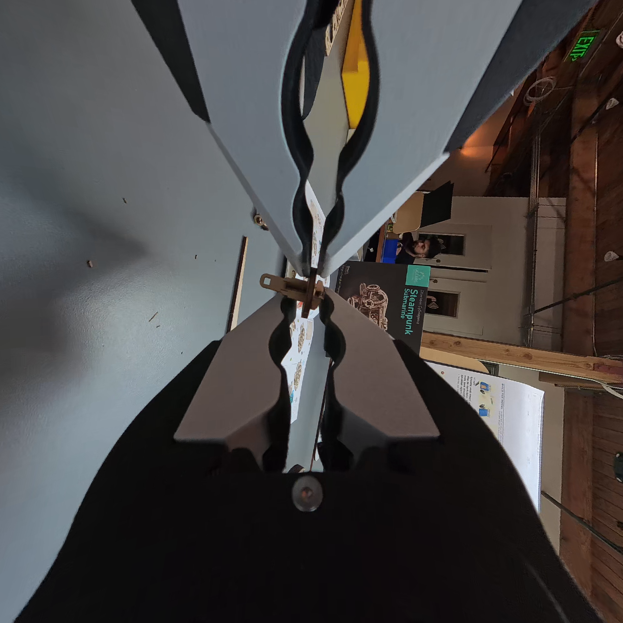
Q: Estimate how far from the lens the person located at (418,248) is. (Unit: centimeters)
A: 250.2 cm.
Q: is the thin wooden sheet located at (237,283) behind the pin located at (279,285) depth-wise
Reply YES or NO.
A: YES.
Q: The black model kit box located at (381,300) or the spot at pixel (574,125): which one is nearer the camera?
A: The black model kit box located at (381,300).
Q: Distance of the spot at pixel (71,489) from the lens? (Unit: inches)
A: 4.2 in.
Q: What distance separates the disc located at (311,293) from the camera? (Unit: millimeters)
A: 115 mm.
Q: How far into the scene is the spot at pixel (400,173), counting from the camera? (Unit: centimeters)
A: 6.8 cm.
